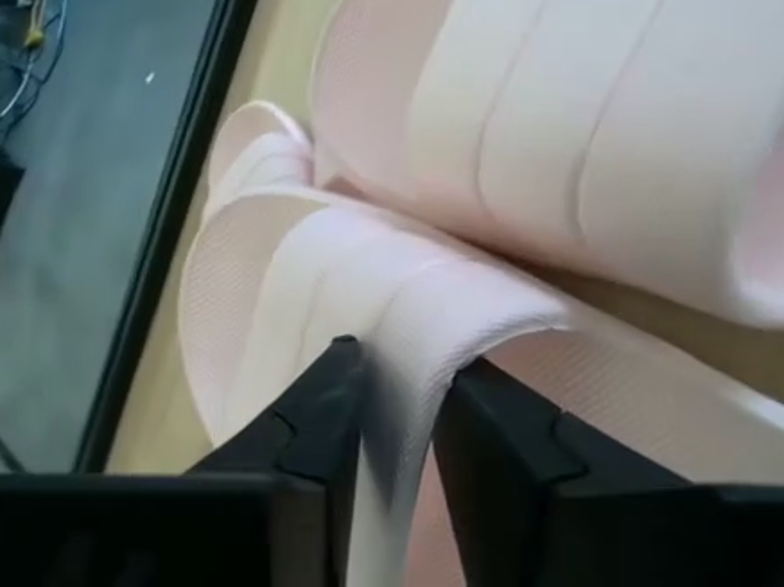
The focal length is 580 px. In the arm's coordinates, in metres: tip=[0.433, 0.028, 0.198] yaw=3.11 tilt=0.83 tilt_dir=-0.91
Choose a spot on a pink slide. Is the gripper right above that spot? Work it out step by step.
Pink slide: pixel (350, 325)
Spot straight below the gripper: (390, 370)
Error right in the image ~ -0.008 m
Error up in the image ~ 0.009 m
Image right, in the arm's axes = (cos(yaw), sin(yaw)) = (cos(3.11), sin(3.11)) = (-1.000, 0.032)
Image up, in the arm's axes = (-sin(yaw), cos(yaw)) = (-0.032, -1.000)
Move = error right * image right + error up * image up = -0.008 * (-1.000, 0.032) + 0.009 * (-0.032, -1.000) = (0.008, -0.009) m
Goal = tip + move = (0.433, 0.028) + (0.008, -0.009) = (0.441, 0.019) m
Length of the move = sqrt(0.008**2 + (-0.009)**2) = 0.012 m
Lined up (within 0.02 m)? 0.012 < 0.02, so yes
